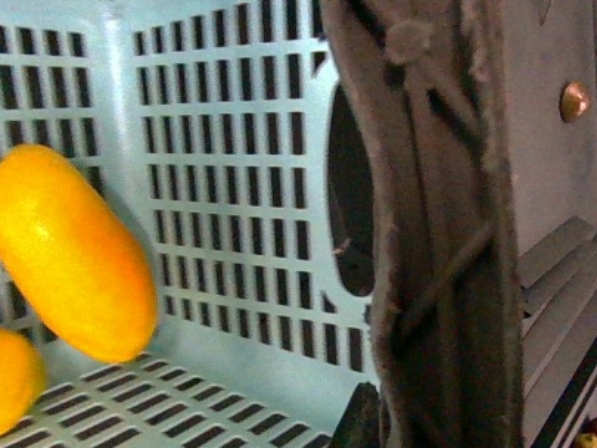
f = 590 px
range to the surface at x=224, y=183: 0.304 m
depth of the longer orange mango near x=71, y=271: 0.289 m
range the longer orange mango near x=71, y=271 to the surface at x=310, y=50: 0.152 m
